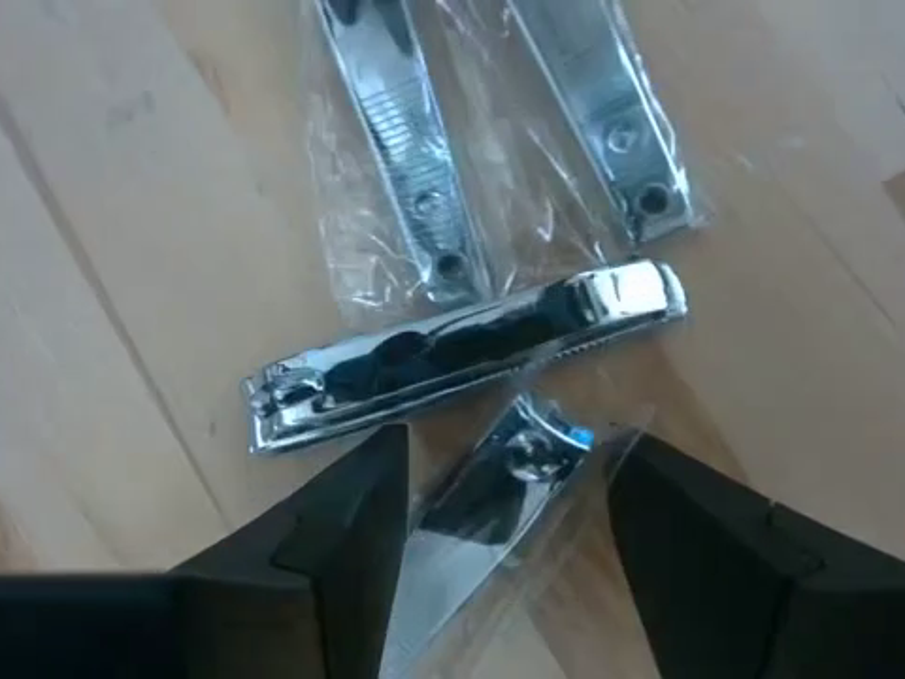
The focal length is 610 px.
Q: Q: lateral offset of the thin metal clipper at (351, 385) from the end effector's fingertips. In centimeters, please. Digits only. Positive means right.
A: -2.8
